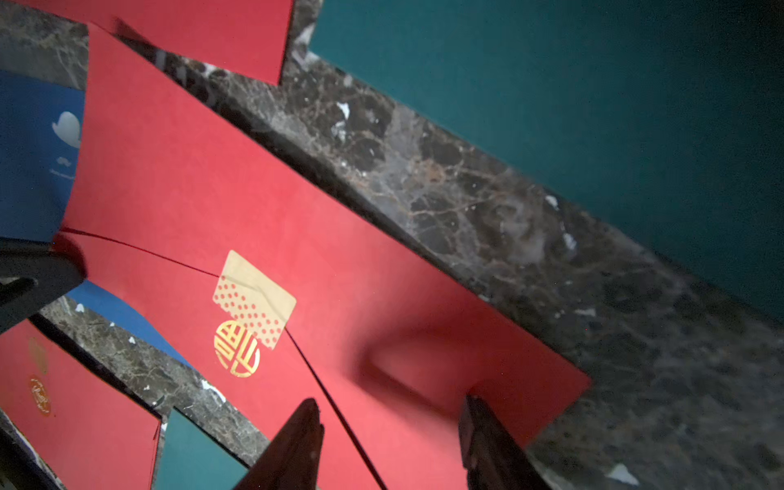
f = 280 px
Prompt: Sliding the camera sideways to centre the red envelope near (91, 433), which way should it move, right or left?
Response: left

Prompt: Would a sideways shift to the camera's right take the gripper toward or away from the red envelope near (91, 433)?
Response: away from

